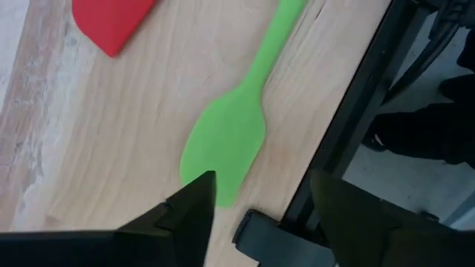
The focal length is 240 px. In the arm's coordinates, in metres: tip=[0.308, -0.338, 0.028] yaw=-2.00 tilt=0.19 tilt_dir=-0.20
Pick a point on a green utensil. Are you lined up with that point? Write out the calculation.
Green utensil: pixel (228, 133)
Going straight down, the gripper lands at: (260, 165)
Error right in the image ≈ -0.017 m
Error up in the image ≈ 0.018 m
Image right, in the arm's axes = (cos(yaw), sin(yaw)) = (cos(-2.00), sin(-2.00)) = (-0.416, -0.909)
Image up, in the arm's axes = (-sin(yaw), cos(yaw)) = (0.909, -0.416)
Move = error right · image right + error up · image up = -0.017 · (-0.416, -0.909) + 0.018 · (0.909, -0.416) = (0.023, 0.008) m
New position = tip + move = (0.308, -0.338) + (0.023, 0.008) = (0.331, -0.330) m
Distance to move = √(0.023² + 0.008²) = 0.024 m
Lined up (within 0.02 m)? 0.024 ≥ 0.02, so no
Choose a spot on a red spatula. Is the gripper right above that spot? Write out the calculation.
Red spatula: pixel (107, 18)
Going straight down, the gripper lands at: (260, 165)
Error right in the image ≈ -0.080 m
Error up in the image ≈ 0.077 m
Image right, in the arm's axes = (cos(yaw), sin(yaw)) = (cos(-2.00), sin(-2.00)) = (-0.416, -0.909)
Image up, in the arm's axes = (-sin(yaw), cos(yaw)) = (0.909, -0.416)
Move = error right · image right + error up · image up = -0.080 · (-0.416, -0.909) + 0.077 · (0.909, -0.416) = (0.103, 0.041) m
New position = tip + move = (0.308, -0.338) + (0.103, 0.041) = (0.411, -0.297) m
Distance to move = √(0.103² + 0.041²) = 0.111 m
Lined up (within 0.02 m)? 0.111 ≥ 0.02, so no
